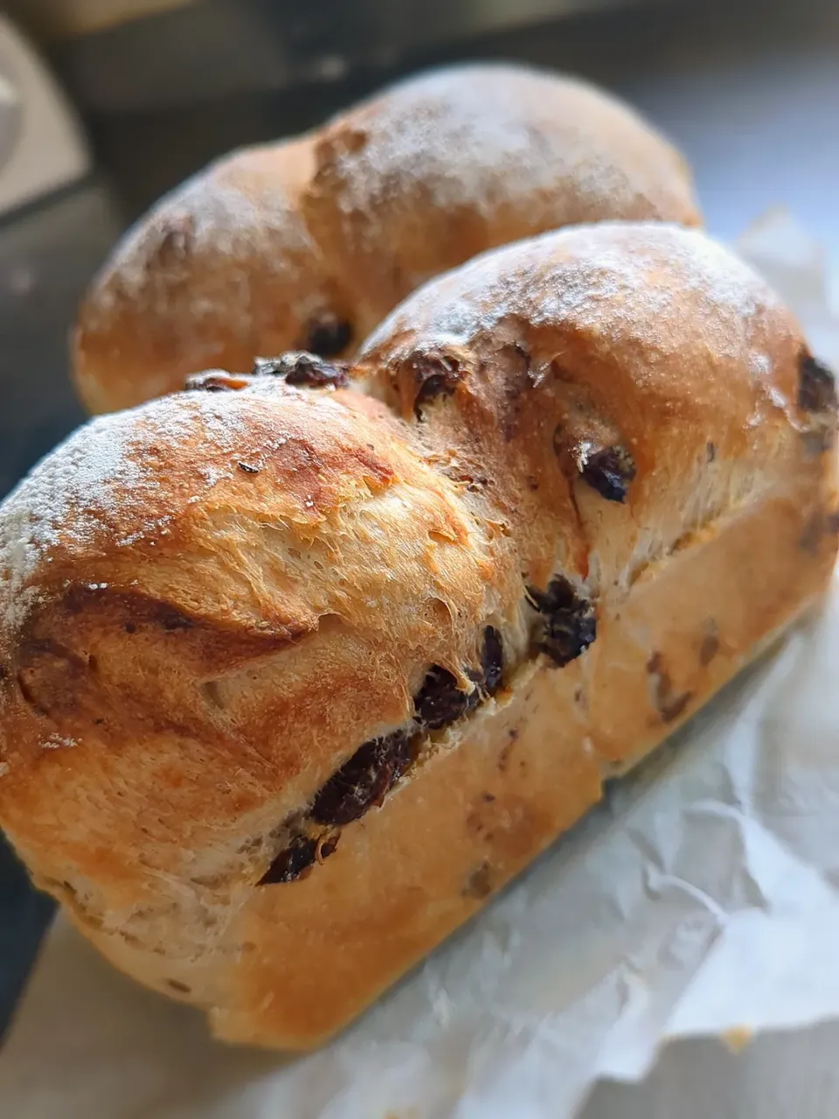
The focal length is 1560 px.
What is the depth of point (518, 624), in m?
0.283
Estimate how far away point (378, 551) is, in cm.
26.6
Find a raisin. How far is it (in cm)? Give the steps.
Pixel: (364, 779)
Opposite edges: (312, 851), (411, 735)
Size in pixels = sqrt((411 - 312)^2 + (851 - 735)^2) = 153 px
Physical size: about 2.6 cm
Distance from the camera = focal length * physical size / size in pixels = 1560 * 2.6 / 153 = 26.5 cm
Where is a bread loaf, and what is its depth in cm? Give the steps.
Pixel: (359, 222)
Opposite edges: (77, 334), (636, 119)
Size in pixels = sqrt((636 - 77)^2 + (334 - 119)^2) = 599 px
Physical size: about 14.2 cm
Distance from the camera = focal length * physical size / size in pixels = 1560 * 14.2 / 599 = 37.0 cm
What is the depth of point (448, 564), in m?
0.270
